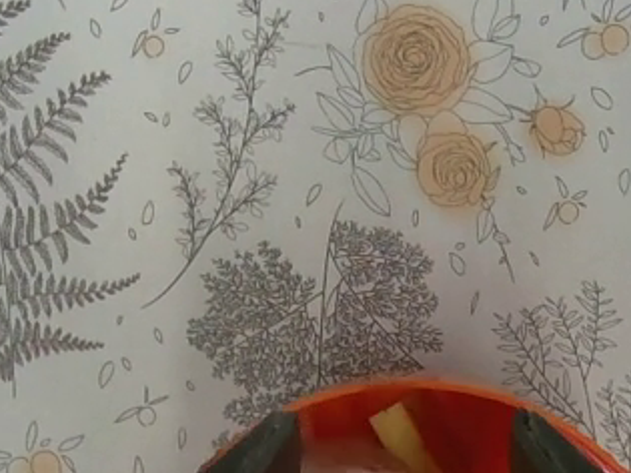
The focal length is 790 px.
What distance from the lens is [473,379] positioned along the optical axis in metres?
0.28

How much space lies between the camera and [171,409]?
288 millimetres

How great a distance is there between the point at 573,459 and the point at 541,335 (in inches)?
6.85

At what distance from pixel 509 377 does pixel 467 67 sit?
0.368 ft

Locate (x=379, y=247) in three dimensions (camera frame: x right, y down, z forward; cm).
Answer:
(2.3, 0.4, 28.4)

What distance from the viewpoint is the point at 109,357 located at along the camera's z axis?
29.1cm

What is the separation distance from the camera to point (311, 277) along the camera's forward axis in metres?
0.29

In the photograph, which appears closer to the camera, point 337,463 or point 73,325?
point 337,463

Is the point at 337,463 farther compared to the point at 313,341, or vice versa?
the point at 313,341

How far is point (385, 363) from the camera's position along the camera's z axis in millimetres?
281

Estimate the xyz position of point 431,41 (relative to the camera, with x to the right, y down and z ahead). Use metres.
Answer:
(0.042, -0.069, 0.287)

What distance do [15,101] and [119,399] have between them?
112 millimetres

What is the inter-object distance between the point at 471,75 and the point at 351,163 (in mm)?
53

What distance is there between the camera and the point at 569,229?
0.28 m

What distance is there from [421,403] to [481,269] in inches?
2.73

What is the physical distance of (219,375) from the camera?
0.29 m

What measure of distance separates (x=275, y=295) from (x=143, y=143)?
0.234ft

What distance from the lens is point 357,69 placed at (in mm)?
289

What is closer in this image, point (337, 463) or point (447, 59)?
point (337, 463)

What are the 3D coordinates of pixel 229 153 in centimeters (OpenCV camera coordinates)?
(-3.0, -2.9, 29.1)

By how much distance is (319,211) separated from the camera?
11.29 inches
